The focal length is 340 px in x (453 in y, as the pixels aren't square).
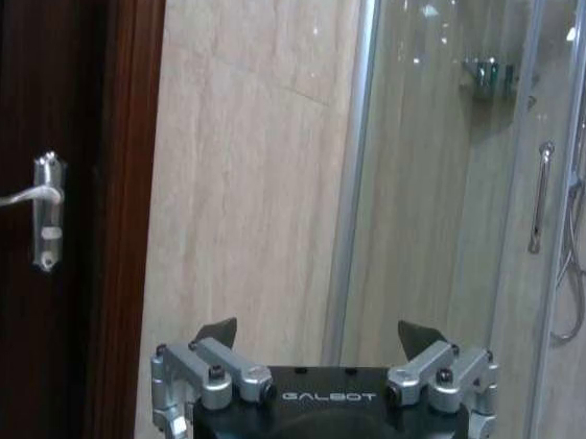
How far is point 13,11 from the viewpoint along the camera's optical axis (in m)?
0.563

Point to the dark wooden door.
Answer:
[25,214]

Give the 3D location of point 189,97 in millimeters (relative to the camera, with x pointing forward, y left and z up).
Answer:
(661, 197, 177)

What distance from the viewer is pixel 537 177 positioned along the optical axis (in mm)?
647

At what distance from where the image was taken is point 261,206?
79.4 cm

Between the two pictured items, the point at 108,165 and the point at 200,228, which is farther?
the point at 200,228

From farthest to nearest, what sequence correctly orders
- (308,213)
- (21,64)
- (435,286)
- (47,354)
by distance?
(308,213) → (435,286) → (47,354) → (21,64)

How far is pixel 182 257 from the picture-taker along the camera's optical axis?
68.3 cm

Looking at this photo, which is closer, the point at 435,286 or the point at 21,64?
the point at 21,64

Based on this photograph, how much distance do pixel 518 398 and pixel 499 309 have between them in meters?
0.138

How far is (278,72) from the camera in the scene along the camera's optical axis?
0.785m

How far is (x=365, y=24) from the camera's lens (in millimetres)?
928

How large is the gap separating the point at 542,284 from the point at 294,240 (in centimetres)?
53.1

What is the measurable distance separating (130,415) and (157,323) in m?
0.126

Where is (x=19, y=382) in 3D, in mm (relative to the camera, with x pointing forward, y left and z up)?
(629, 491, -219)

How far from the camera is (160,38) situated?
0.591 m

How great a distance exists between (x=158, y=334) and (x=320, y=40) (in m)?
0.632

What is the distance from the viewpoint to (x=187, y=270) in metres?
0.694
